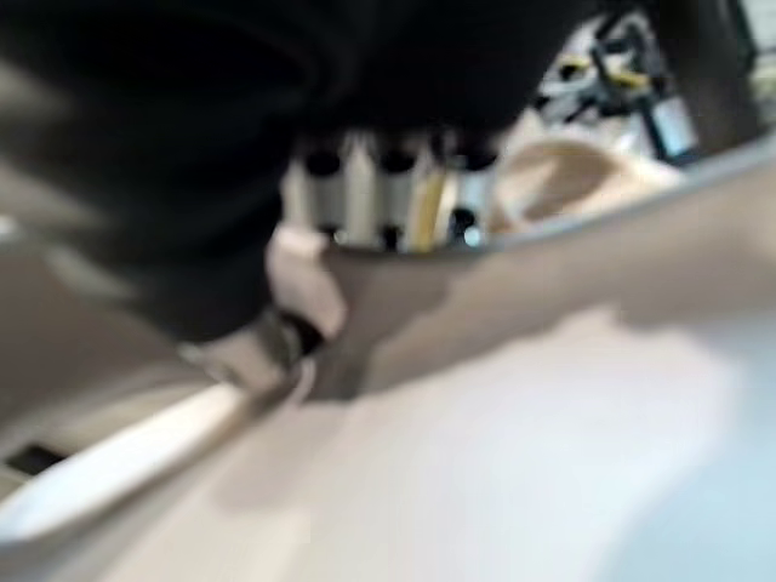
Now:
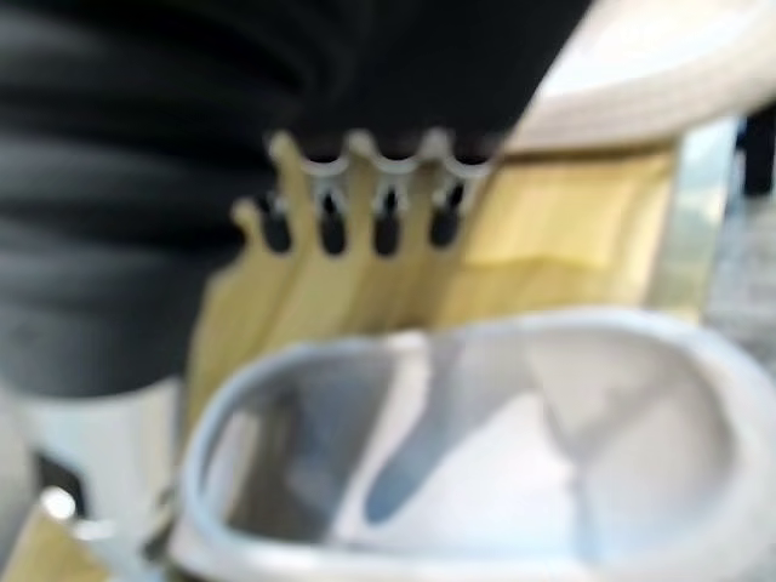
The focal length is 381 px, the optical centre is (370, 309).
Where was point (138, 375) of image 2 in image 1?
on the gripper
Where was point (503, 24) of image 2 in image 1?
on the gripper
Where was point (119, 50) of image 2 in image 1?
on the gripper
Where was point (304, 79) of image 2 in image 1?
on the gripper
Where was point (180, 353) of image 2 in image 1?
on the gripper
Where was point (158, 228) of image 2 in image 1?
on the gripper
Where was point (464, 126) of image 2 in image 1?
on the gripper
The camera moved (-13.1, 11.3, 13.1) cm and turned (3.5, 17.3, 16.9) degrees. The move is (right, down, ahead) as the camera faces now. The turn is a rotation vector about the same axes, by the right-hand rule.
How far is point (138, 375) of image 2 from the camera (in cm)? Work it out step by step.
In image 1: it moves with the camera, so can't triangulate
Depth by eye ≈ 7.8 cm
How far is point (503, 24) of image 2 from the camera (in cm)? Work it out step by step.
In image 1: it moves with the camera, so can't triangulate
Depth by eye ≈ 6.9 cm
